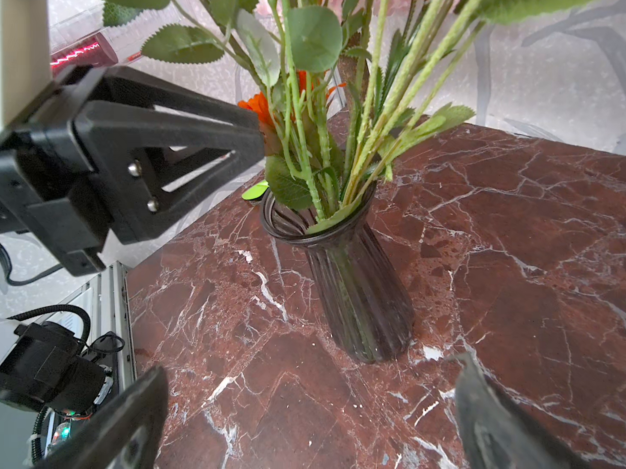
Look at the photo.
Q1. Estimate the distance between the camera and the vase. Report lengths in cm. Return JSON.
A1. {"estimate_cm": 26.2}

Q2. Is the vase leftward or rightward of the gripper? Return JSON.
A2. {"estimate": "right"}

